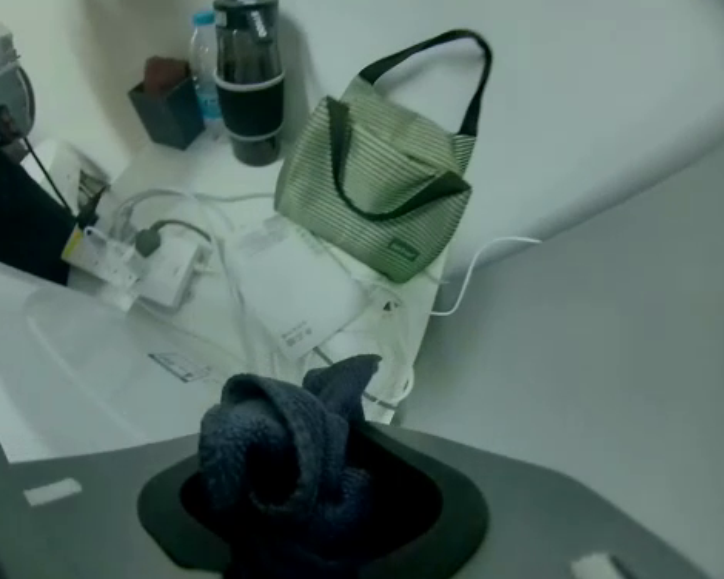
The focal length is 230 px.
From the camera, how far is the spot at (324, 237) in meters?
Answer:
0.333 m
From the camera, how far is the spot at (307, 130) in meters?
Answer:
0.244 m
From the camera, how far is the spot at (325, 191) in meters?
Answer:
0.287 m
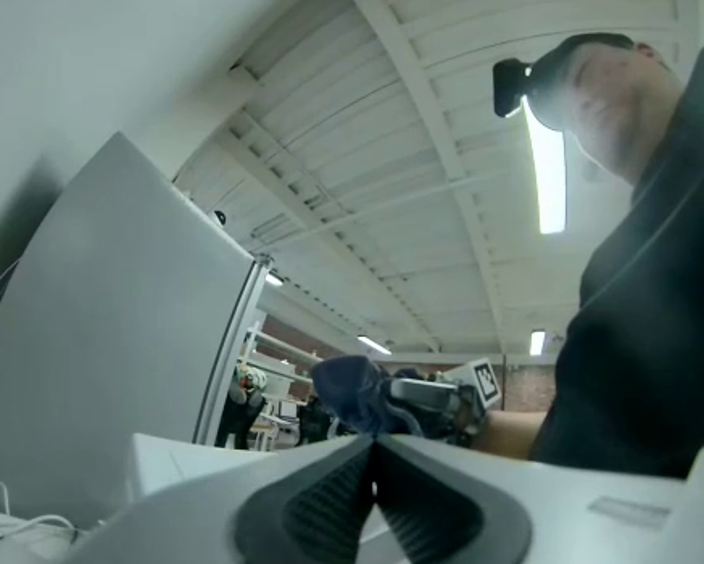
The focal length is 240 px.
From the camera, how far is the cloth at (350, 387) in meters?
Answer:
0.257 m
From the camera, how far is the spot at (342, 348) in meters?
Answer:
4.161 m
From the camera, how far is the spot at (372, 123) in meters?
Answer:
1.646 m
